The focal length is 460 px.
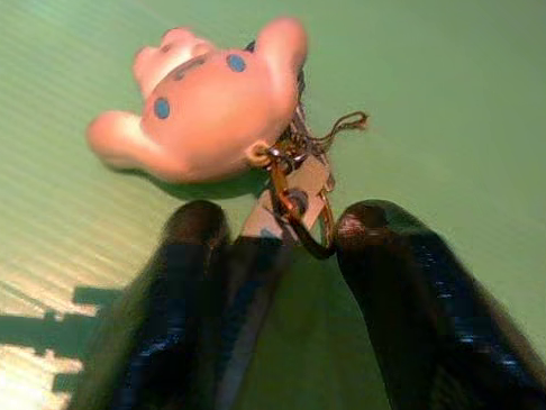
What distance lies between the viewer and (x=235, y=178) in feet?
0.411

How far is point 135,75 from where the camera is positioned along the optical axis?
0.125 meters

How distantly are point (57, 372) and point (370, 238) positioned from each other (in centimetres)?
7.0

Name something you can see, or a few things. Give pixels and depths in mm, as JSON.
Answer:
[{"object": "keys", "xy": [284, 198], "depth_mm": 114}]

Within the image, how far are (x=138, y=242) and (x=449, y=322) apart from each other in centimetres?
7.2

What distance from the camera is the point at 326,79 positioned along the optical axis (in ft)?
0.415

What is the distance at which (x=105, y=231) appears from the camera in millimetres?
108

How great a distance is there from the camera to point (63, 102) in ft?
0.384

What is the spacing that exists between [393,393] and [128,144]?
3.24 inches

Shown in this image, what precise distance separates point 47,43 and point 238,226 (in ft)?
0.243

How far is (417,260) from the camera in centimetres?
7.3

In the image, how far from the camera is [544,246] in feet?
0.415

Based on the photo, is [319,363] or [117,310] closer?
[117,310]

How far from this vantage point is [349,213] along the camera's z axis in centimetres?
10.4

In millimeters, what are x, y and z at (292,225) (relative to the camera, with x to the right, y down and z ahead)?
(5, 5, 111)

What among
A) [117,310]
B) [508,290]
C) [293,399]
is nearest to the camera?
[117,310]

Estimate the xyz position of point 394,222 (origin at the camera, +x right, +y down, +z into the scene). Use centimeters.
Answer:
(2.3, 0.3, 8.7)

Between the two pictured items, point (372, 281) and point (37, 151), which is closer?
point (372, 281)
